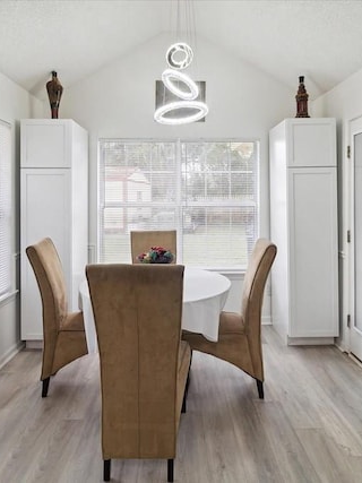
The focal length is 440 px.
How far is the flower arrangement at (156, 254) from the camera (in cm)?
313.3
